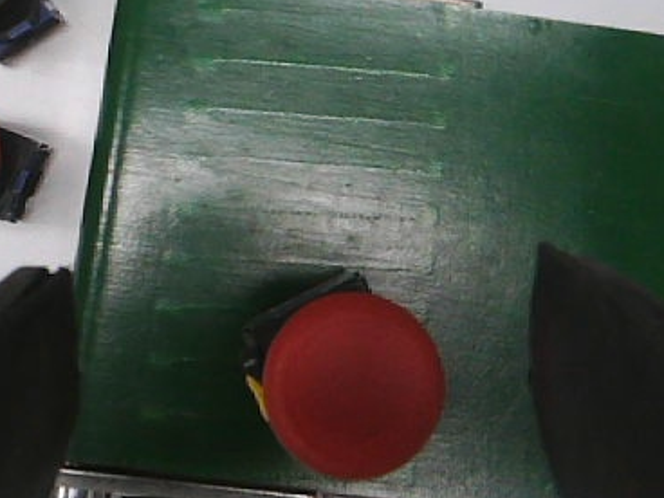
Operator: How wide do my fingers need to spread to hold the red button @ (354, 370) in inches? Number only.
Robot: 1.5
